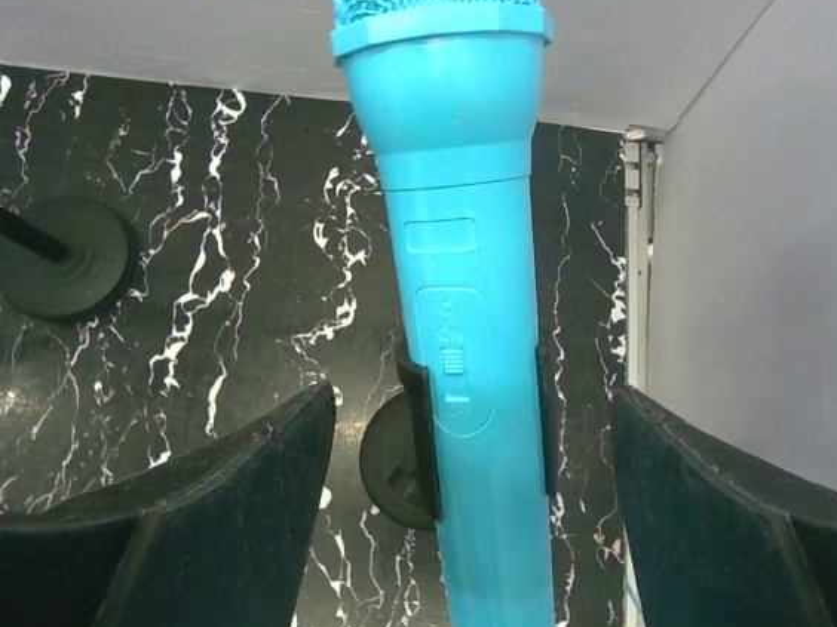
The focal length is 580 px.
- How far away along the pointing direction is the thin pole from the gripper fingertips?
- 24.3 cm along the approach axis.
- Checking alignment with the thin pole: does the arm go left or right?
- Looks like left.
